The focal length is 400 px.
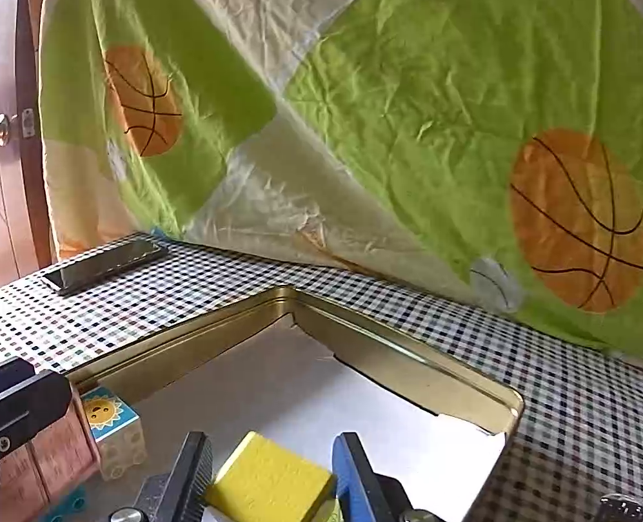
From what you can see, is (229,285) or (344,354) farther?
(229,285)

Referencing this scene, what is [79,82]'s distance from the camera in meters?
0.485

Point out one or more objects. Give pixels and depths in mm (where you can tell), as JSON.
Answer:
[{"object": "dark phone", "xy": [104, 268], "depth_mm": 424}, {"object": "yellow block", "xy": [272, 497], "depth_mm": 84}, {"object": "gold tin", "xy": [395, 342], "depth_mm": 255}, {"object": "sunflower cube", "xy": [108, 419], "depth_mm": 167}, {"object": "small blue toy car", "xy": [66, 510]}, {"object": "pink box", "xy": [40, 464], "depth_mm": 105}]

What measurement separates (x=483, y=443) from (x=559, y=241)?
20.7 centimetres

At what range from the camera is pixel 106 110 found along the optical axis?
1.572 feet

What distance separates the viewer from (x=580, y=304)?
327 mm

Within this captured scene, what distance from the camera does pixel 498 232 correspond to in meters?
0.347

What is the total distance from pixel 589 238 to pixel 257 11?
389 mm

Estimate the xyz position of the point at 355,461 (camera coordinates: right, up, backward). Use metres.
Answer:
(0.010, -0.052, -0.094)

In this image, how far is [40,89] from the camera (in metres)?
0.472

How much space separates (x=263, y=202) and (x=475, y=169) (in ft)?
0.778

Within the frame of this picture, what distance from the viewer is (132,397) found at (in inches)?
8.38

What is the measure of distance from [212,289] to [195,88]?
24.4cm

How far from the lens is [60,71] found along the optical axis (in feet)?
1.546

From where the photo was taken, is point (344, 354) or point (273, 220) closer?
point (344, 354)

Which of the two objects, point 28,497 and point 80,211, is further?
point 80,211

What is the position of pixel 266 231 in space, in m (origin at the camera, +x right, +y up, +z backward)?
(-0.064, 0.036, -0.465)

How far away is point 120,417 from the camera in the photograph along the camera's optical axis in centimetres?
17.0
